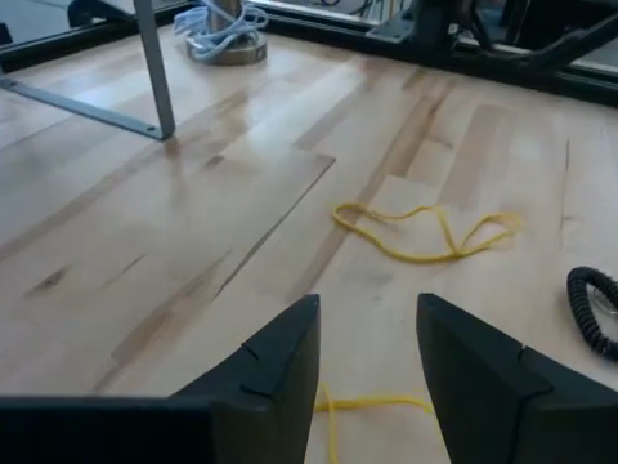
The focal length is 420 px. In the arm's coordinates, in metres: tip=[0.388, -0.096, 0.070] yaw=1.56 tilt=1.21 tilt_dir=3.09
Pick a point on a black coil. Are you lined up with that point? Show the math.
Black coil: at (605, 311)
Spot straight below the gripper: (337, 453)
Error right in the picture ≈ 0.156 m
Error up in the picture ≈ 0.082 m
Picture right, in the arm's axes = (cos(yaw), sin(yaw)) = (cos(1.56), sin(1.56)) = (0.011, 1.000)
Picture up, in the arm's axes = (-sin(yaw), cos(yaw)) = (-1.000, 0.011)
Move = error right × picture right + error up × picture up = 0.156 × (0.011, 1.000) + 0.082 × (-1.000, 0.011) = (-0.080, 0.157) m
Goal = tip + move = (0.388, -0.096) + (-0.080, 0.157) = (0.308, 0.061) m
Distance to move = √((-0.080)² + 0.157²) = 0.176 m
Lined up (within 0.02 m)? 0.176 ≥ 0.02, so no
